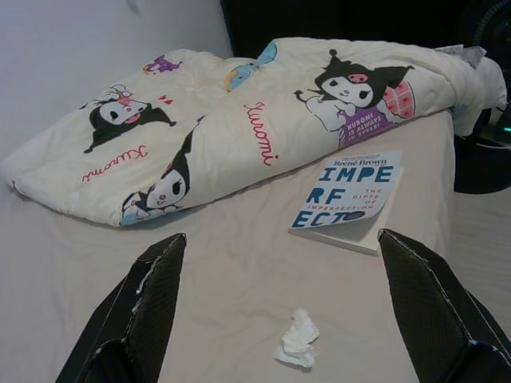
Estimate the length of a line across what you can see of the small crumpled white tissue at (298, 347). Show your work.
Actual size ≈ 5.9 cm
Endpoints: (290, 365), (312, 321)
Size in pixels = sqrt((312 - 290)^2 + (365 - 321)^2) = 49 px
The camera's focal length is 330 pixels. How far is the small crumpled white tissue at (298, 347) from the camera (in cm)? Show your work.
Depth = focal length * actual size / size in pixels = 330 * 5.9 / 49 = 39.7 cm
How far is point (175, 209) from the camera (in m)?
0.61
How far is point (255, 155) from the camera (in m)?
0.62
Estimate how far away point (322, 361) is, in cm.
38.5
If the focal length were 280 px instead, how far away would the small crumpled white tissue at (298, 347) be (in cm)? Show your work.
Depth = focal length * actual size / size in pixels = 280 * 5.9 / 49 = 33.7 cm
